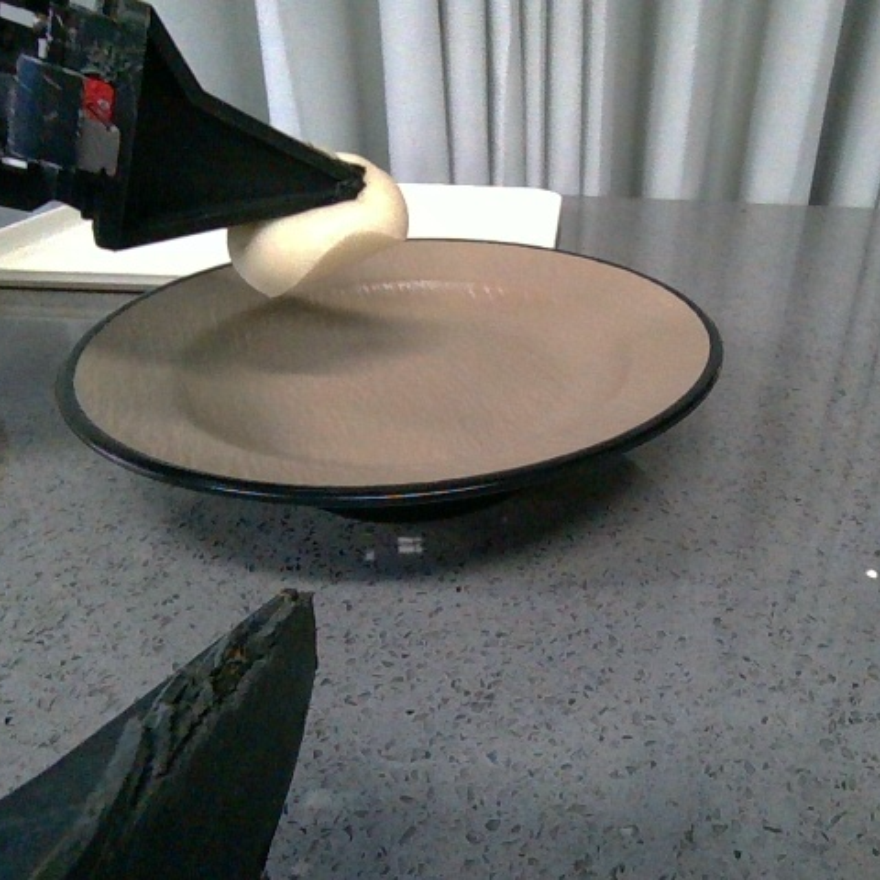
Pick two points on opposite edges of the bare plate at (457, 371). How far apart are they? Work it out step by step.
Physical size ≈ 20.4 cm
Opposite edges: (62, 412), (718, 339)
Size in the image = √((718 − 62)² + (412 − 339)²) = 660 px
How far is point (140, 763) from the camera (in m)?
0.066
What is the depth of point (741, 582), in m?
0.220
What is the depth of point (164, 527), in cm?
23.8
